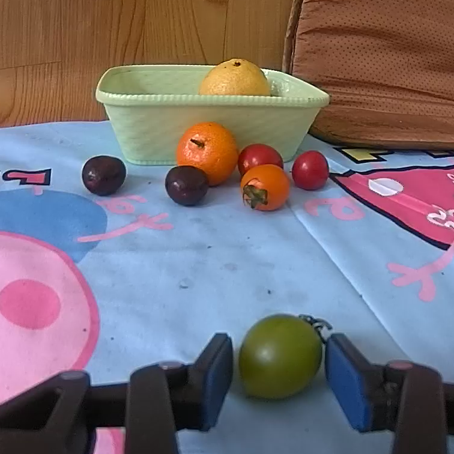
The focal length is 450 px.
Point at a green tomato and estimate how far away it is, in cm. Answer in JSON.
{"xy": [279, 357], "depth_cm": 14.0}
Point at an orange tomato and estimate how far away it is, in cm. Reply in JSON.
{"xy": [266, 187], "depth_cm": 25.3}
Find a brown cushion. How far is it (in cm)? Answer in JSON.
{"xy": [401, 50], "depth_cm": 50.7}
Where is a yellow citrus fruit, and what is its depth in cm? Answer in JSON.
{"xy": [235, 79], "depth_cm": 37.4}
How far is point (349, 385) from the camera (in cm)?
11.7
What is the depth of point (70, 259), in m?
0.202
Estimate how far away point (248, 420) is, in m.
0.143
